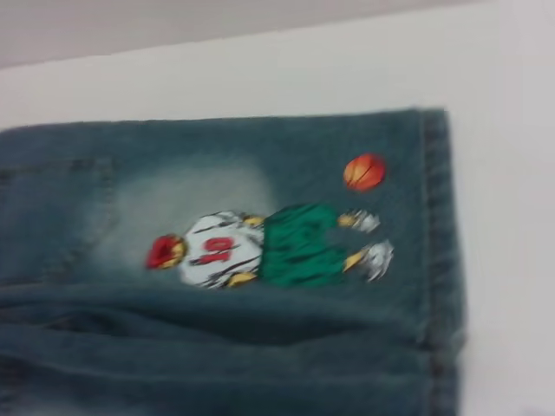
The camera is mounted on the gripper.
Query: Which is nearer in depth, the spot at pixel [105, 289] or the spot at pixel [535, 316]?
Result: It looks like the spot at pixel [535, 316] is nearer.
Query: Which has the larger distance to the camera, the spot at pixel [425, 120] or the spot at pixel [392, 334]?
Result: It would be the spot at pixel [425, 120].
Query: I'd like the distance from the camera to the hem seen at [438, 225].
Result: Roughly 31.4 cm.
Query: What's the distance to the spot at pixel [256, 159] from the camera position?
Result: That's 38.5 cm.
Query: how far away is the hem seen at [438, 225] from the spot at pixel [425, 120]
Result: Straight line: 8.0 cm.
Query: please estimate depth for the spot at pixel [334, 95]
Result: It's about 40.6 cm away.
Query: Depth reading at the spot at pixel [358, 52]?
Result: Roughly 42.4 cm.
